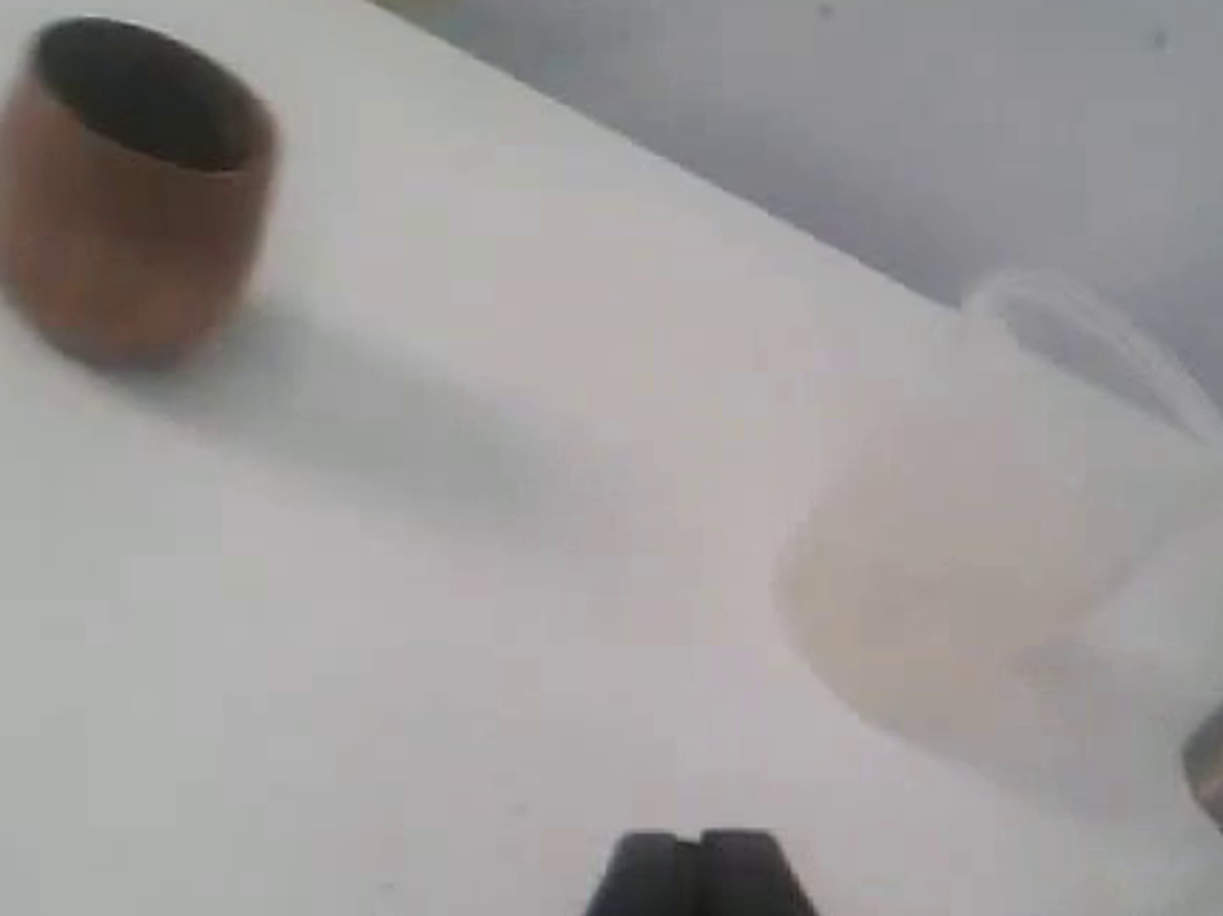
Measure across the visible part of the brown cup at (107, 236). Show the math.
Physical size ≈ 9.2 cm
Endpoints: (65, 351), (180, 44)
Size in the image = sqrt((180 - 65)^2 + (351 - 44)^2) = 328 px
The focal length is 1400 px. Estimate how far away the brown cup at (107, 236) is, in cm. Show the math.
Distance from the camera = focal length * physical size / size in the image = 1400 * 9.2 / 328 = 39.3 cm
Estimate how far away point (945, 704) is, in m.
0.507
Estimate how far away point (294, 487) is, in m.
0.416
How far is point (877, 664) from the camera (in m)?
0.486
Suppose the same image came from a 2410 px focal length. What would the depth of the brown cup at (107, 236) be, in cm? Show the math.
Distance from the camera = focal length * physical size / size in the image = 2410 * 9.2 / 328 = 67.6 cm
